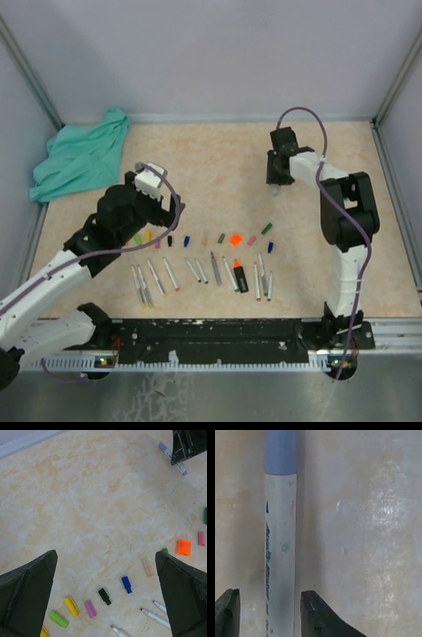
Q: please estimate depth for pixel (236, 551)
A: Estimated at 15.4 cm.
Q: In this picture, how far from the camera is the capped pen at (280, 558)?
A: 15.1 cm, roughly.
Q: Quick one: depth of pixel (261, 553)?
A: 15.5 cm, roughly.
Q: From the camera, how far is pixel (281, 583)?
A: It's 15.5 cm away.
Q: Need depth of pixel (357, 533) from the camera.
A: Pixel (357, 533) sits about 15.5 cm away.
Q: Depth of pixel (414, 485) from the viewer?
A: Roughly 15.0 cm.
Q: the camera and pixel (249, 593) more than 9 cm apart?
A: yes
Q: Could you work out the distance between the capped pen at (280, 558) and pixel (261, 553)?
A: Roughly 1.0 cm in a straight line.
